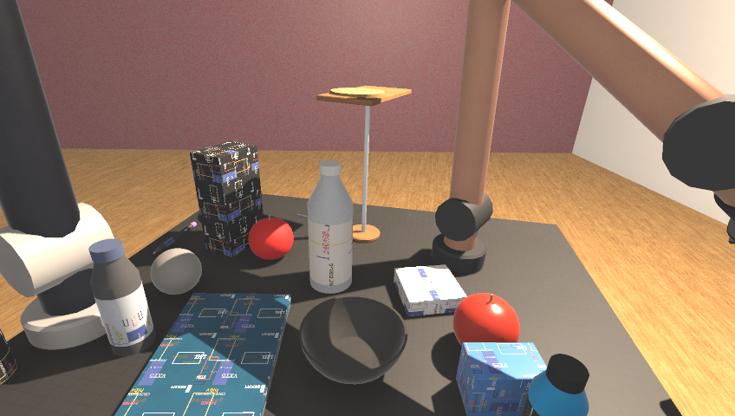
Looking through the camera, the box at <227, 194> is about 59.1cm away.
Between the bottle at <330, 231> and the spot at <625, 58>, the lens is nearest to the spot at <625, 58>.
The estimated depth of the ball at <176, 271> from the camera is 50.5cm.
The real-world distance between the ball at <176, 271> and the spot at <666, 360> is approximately 170.0cm.
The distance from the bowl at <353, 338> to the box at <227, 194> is 30.8cm.
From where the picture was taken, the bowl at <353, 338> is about 46.4cm away.
